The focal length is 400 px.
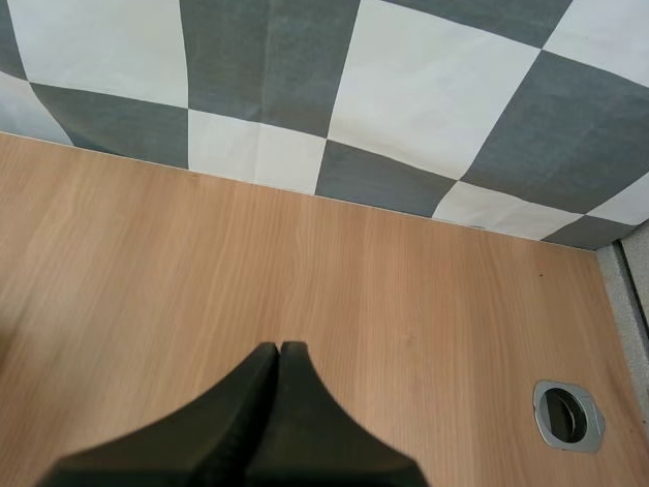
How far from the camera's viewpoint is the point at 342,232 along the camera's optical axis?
48.7 cm

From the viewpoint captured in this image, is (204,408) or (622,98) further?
(622,98)

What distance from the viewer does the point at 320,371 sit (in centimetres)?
40.1

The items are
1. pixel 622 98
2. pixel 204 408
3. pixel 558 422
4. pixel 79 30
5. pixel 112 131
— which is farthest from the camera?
pixel 112 131

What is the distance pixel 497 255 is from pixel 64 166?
53.5cm

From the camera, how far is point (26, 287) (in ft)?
1.268

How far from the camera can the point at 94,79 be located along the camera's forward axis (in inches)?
16.36

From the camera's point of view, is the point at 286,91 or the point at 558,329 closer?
the point at 286,91

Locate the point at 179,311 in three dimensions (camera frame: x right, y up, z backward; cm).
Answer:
(-14.6, -6.9, -40.3)

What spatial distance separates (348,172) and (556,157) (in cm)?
22.0

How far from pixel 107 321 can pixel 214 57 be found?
0.908ft

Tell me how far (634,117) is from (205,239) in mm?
432

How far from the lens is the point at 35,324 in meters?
0.373

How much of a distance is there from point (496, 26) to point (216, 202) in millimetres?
333

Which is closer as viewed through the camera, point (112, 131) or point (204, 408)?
point (204, 408)

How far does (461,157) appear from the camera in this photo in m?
0.429

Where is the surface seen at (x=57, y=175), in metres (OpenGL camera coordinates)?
(-0.303, 0.077, -0.453)

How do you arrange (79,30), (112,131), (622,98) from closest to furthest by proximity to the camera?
(622,98), (79,30), (112,131)

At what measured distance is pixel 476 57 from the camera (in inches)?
13.66

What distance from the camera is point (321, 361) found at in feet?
1.331

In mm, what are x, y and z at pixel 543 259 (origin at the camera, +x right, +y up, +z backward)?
(289, -21, -524)

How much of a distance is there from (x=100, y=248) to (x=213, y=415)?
411 mm

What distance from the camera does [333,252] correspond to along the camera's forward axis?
1.546 feet
